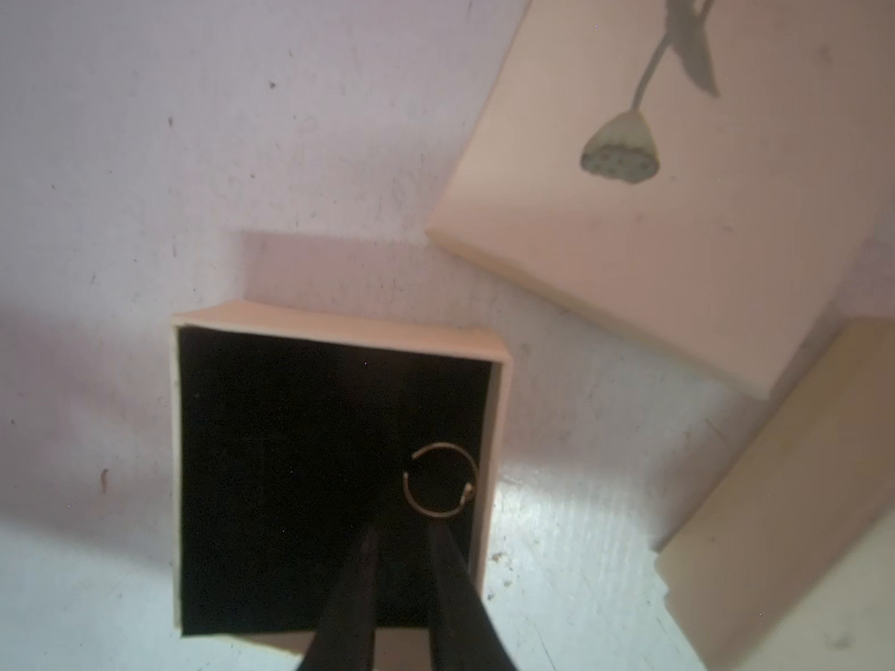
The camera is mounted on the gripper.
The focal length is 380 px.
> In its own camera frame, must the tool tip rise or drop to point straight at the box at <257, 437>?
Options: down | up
up
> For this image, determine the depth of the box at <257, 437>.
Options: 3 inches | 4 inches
4 inches
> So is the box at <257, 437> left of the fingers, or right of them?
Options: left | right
left
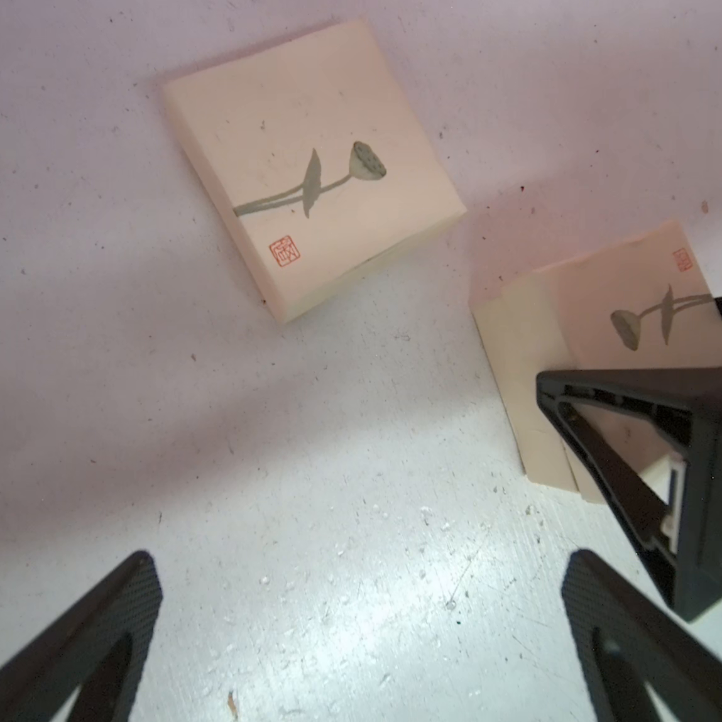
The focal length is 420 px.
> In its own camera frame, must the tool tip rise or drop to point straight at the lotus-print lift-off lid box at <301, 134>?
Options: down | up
up
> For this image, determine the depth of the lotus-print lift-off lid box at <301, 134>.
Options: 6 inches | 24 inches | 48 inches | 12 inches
6 inches
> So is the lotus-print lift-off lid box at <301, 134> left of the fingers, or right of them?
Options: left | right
left
